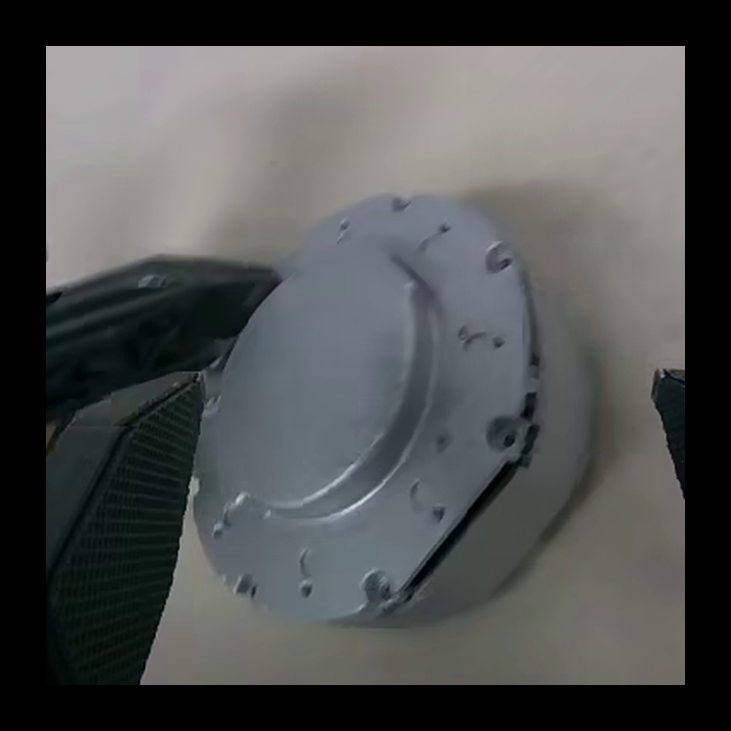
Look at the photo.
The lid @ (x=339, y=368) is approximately 3.0 in in width.
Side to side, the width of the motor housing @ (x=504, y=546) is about 3.0 in.
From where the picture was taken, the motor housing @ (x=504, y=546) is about 4.8 in away.
